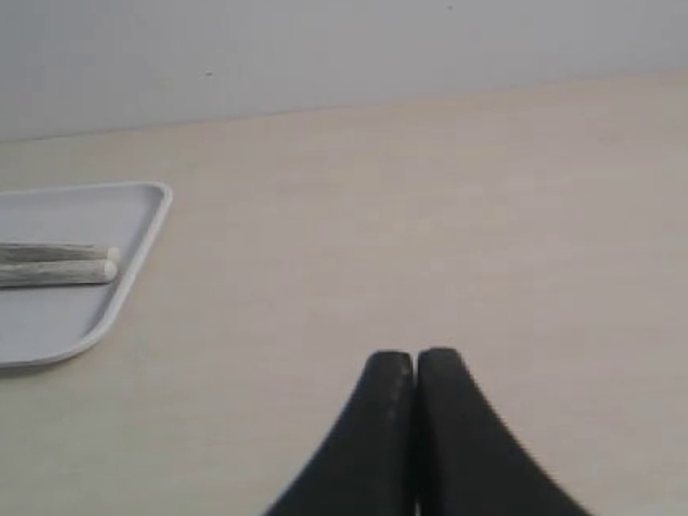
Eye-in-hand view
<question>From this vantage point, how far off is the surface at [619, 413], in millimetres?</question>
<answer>363 millimetres</answer>
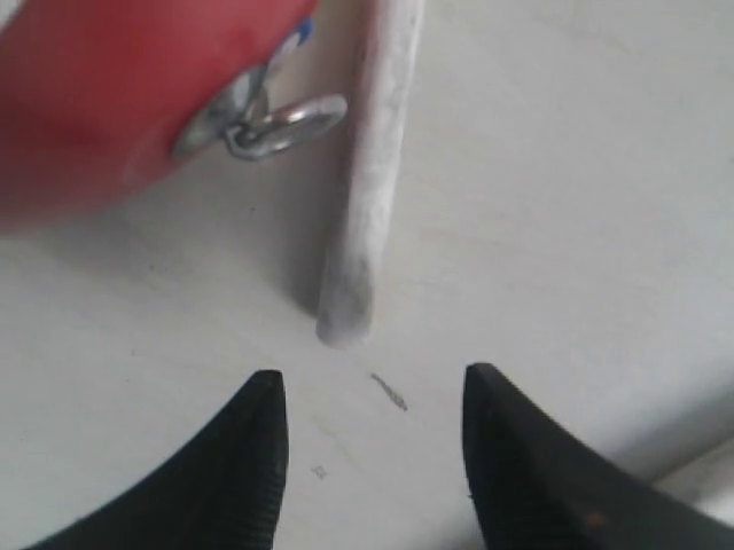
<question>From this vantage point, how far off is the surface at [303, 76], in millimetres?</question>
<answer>136 millimetres</answer>
